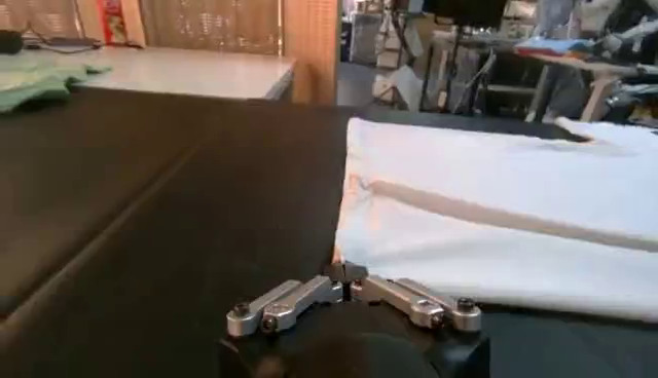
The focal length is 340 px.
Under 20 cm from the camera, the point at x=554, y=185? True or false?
false
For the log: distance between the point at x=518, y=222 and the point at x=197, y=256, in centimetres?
27.7 cm
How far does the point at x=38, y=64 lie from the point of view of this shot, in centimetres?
74.9 cm
